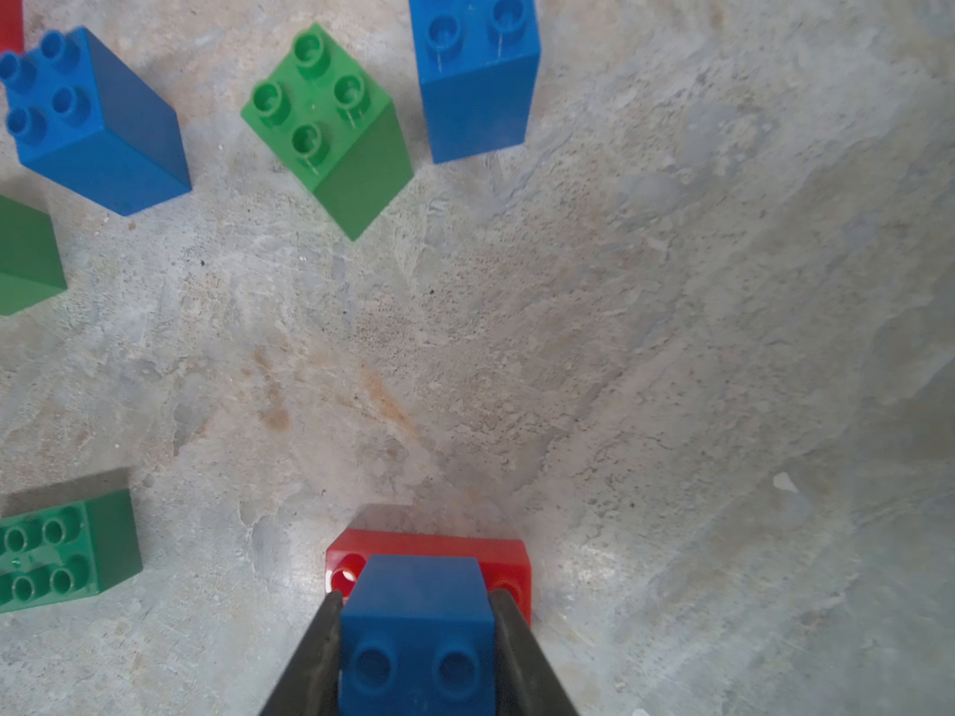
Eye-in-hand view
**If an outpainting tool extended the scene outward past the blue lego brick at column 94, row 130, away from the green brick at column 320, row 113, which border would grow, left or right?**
left

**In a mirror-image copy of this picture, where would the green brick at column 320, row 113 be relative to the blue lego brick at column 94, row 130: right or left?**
left

